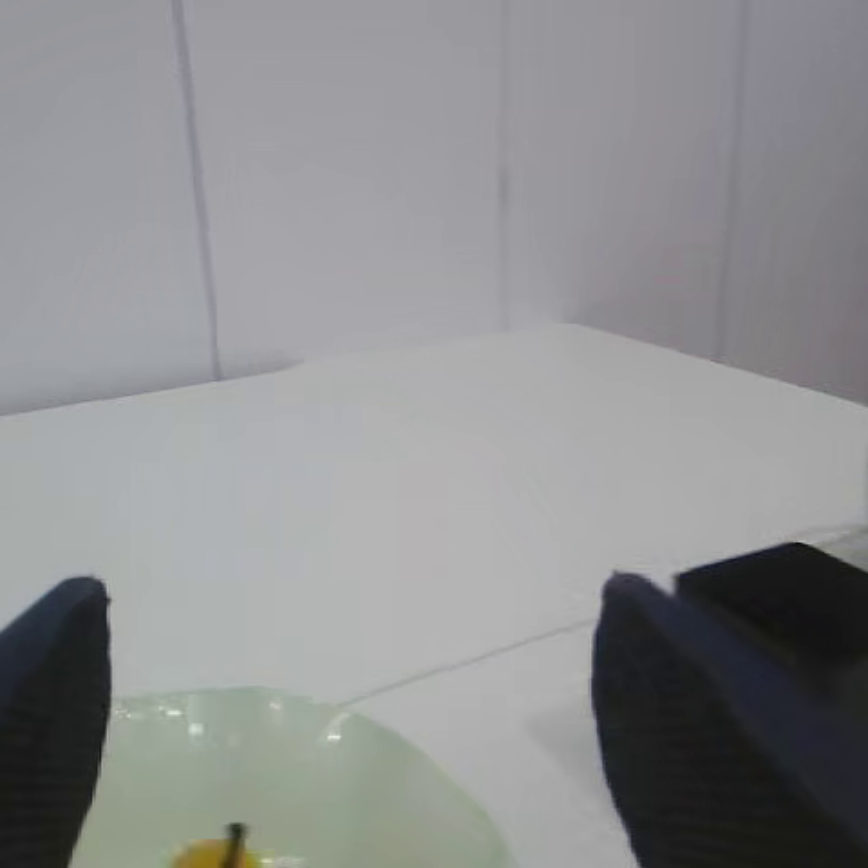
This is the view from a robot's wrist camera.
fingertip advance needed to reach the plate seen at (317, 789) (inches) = 6.6
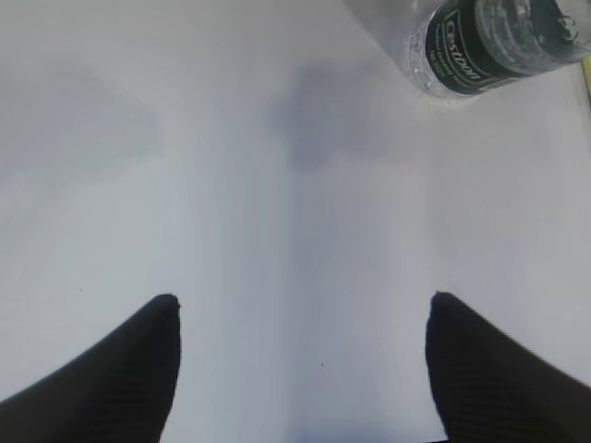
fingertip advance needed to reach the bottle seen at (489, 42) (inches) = 5.3
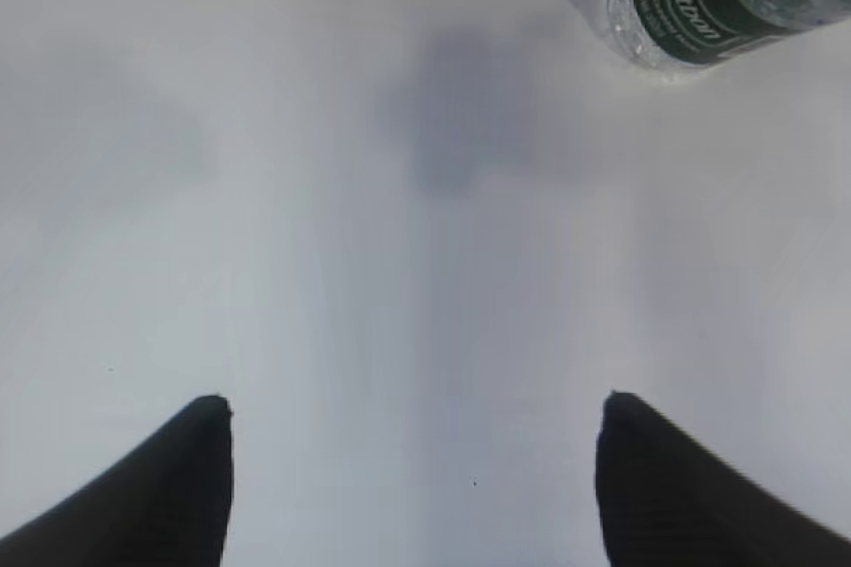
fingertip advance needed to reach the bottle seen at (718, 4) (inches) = 5.2
